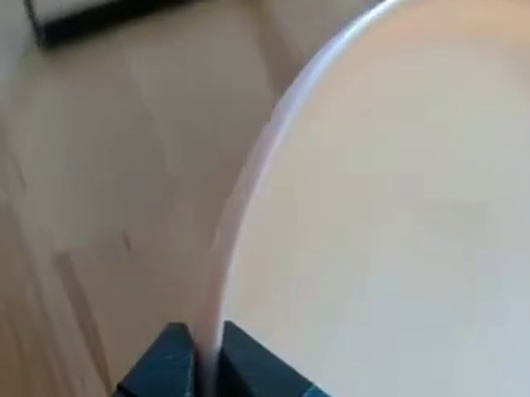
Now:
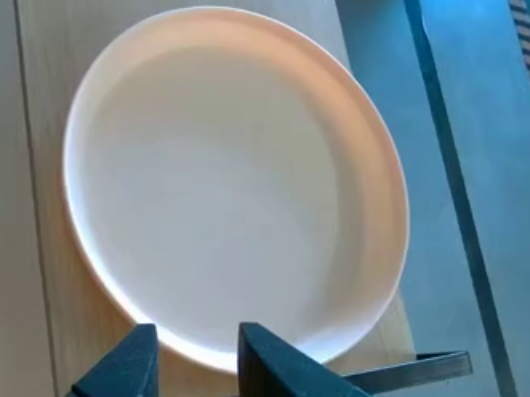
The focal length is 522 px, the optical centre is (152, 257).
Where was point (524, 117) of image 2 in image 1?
out of view
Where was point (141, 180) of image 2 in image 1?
out of view
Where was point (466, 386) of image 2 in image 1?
out of view
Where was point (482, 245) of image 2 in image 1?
out of view
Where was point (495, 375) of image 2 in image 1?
out of view
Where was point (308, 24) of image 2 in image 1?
out of view
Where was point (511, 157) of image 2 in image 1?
out of view
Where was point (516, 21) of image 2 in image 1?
out of view
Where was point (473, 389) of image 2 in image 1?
out of view
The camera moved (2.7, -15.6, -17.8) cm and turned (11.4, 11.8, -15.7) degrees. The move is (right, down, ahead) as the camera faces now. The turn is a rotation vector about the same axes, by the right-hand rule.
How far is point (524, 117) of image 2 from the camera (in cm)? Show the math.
In image 1: out of view, so can't triangulate
Depth by eye ≈ 193.6 cm
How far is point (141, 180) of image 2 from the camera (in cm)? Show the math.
In image 1: out of view, so can't triangulate
Depth by eye ≈ 25.3 cm
